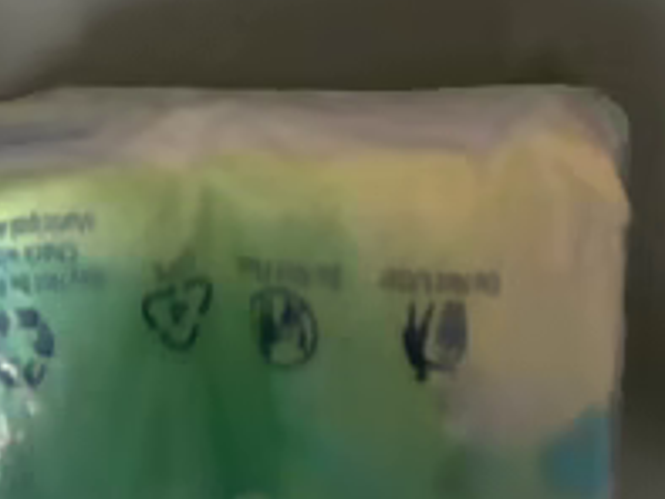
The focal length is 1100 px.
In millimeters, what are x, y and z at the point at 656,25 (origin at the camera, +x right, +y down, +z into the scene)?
(23, -16, 79)

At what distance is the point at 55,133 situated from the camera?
0.070 metres

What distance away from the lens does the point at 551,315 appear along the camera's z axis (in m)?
0.061

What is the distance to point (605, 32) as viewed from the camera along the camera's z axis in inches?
3.14

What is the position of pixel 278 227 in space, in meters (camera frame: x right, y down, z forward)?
(-0.003, -0.001, 0.061)

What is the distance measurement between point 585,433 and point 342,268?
17 millimetres

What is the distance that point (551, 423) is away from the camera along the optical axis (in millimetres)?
63

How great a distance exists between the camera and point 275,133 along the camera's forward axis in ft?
0.213

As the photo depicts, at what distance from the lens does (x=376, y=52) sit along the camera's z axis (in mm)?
82

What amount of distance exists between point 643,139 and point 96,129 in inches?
1.57

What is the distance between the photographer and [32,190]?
60 millimetres

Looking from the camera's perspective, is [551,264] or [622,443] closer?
[551,264]

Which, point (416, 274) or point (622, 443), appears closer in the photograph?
point (416, 274)

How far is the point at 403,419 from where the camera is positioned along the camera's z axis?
6.2 centimetres

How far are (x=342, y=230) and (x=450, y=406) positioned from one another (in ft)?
0.038

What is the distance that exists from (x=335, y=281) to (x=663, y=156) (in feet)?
0.110

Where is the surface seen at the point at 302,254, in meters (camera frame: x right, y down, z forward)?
(-0.002, 0.000, 0.061)

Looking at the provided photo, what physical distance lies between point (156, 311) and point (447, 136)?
0.063ft

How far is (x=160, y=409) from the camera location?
63mm
